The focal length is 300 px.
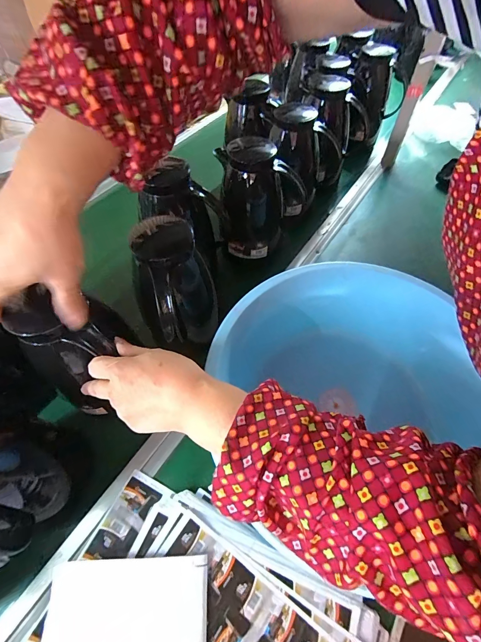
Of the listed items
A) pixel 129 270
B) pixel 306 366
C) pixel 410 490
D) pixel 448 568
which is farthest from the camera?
pixel 129 270

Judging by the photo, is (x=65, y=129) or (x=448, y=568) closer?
(x=448, y=568)

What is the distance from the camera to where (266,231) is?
0.604 m

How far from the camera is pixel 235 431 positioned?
228mm

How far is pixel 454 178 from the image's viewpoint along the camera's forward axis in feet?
0.870

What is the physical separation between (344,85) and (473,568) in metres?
0.832

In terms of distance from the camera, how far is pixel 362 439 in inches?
8.28

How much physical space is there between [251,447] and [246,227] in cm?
45.4

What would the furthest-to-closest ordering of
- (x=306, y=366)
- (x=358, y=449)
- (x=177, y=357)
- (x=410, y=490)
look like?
(x=306, y=366) > (x=177, y=357) > (x=358, y=449) > (x=410, y=490)

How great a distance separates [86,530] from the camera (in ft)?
1.256

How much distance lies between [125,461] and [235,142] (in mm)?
527

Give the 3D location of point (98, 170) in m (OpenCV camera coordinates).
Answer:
(-0.107, -0.114, 0.232)

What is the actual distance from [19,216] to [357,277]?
0.404 m

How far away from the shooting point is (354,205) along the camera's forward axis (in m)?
0.727

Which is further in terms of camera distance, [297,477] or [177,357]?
[177,357]

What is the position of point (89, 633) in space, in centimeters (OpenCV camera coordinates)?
(-15.7, 32.6, 31.6)

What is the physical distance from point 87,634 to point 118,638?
0.107 feet

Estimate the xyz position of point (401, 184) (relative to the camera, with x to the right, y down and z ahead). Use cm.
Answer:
(41.8, -35.4, 77.7)

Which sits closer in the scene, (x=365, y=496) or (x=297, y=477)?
(x=365, y=496)

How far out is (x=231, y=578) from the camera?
340 millimetres

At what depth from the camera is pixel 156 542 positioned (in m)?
0.357

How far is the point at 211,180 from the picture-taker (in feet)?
2.552

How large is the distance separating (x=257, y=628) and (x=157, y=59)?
519 millimetres
